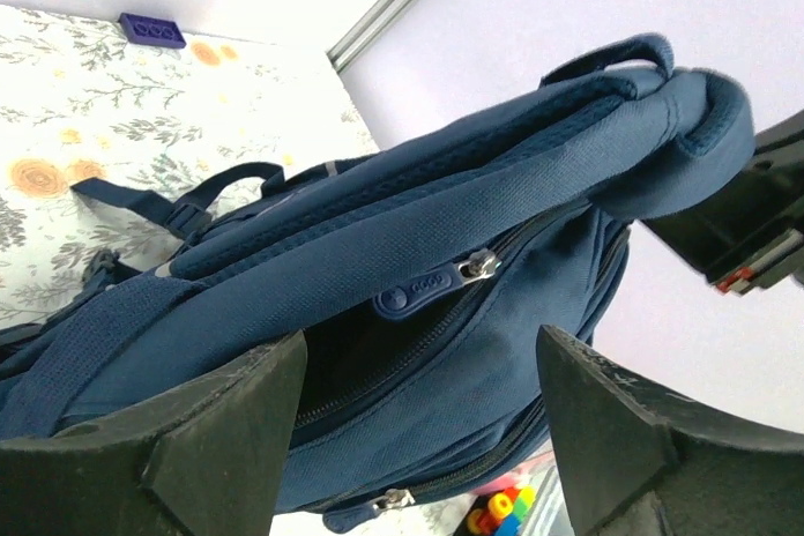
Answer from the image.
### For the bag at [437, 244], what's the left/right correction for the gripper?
0.6 centimetres to the right

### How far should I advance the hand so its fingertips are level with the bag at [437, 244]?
approximately 1.8 centimetres

